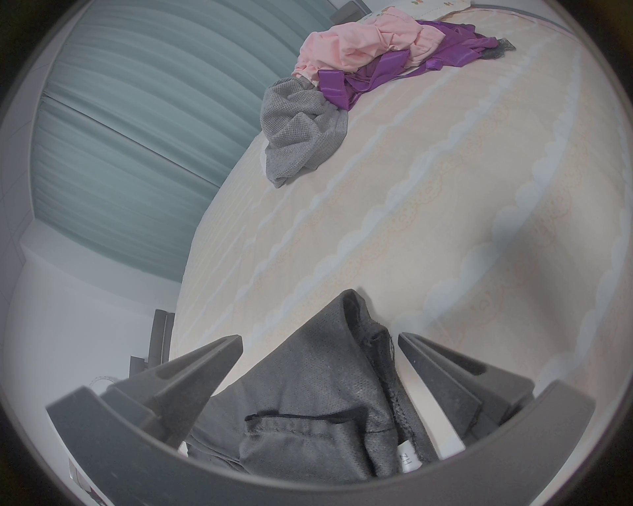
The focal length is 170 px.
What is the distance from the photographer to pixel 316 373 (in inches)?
4.03

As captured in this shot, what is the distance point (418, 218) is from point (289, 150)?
0.203 metres

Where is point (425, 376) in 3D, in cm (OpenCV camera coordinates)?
(5.0, 5.7, 6.0)

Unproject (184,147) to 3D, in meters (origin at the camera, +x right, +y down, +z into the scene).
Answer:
(-1.016, -0.820, 0.974)

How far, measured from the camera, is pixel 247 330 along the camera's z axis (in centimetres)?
19.8

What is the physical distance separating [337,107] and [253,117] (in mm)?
1195

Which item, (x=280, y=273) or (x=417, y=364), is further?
(x=280, y=273)

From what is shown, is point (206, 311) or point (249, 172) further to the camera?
point (249, 172)

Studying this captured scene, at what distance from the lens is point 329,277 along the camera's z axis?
0.461 feet

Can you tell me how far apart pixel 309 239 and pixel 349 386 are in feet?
0.435

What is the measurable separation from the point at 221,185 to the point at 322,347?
158.8cm

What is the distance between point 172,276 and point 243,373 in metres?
2.487

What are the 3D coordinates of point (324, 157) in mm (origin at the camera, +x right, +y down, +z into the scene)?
(11, -127, 209)

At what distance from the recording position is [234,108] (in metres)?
0.916

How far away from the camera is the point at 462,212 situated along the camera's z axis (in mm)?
86

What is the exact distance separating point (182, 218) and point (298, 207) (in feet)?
5.760

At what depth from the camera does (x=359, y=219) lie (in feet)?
0.461

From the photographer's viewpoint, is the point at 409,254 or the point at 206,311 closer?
the point at 409,254

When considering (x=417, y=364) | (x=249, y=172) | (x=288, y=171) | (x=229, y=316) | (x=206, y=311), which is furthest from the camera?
(x=249, y=172)

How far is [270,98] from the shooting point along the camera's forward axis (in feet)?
0.626

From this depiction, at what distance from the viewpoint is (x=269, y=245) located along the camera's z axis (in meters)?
0.227

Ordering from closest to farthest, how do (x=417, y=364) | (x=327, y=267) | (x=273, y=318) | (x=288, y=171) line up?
(x=417, y=364)
(x=327, y=267)
(x=273, y=318)
(x=288, y=171)

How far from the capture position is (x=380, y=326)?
9.4cm
